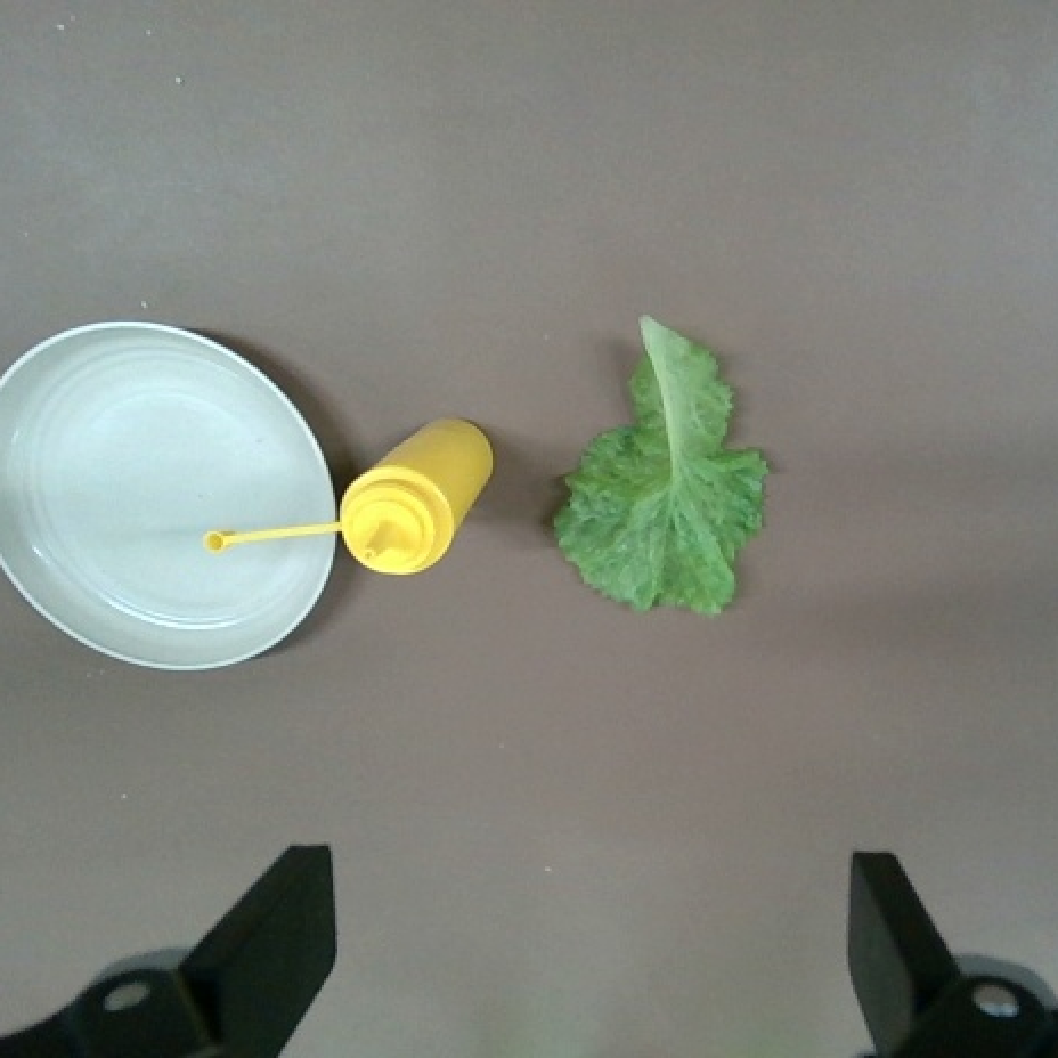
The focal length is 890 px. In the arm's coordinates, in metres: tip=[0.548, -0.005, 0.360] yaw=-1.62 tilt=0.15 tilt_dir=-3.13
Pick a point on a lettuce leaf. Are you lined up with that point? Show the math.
Lettuce leaf: pixel (662, 491)
Spot straight below the gripper: (625, 496)
Offset right in the image ≈ 0.021 m
Offset up in the image ≈ 0.003 m
Image right, in the arm's axes = (cos(yaw), sin(yaw)) = (cos(-1.62), sin(-1.62)) = (-0.049, -0.999)
Image up, in the arm's axes = (-sin(yaw), cos(yaw)) = (0.999, -0.049)
Move = offset right · image right + offset up · image up = 0.021 · (-0.049, -0.999) + 0.003 · (0.999, -0.049) = (0.002, -0.021) m
Target = tip + move = (0.548, -0.005) + (0.002, -0.021) = (0.550, -0.026) m
Distance to move = √(0.002² + (-0.021)²) = 0.021 m
Lined up (within 0.02 m)? 0.021 ≥ 0.02, so no
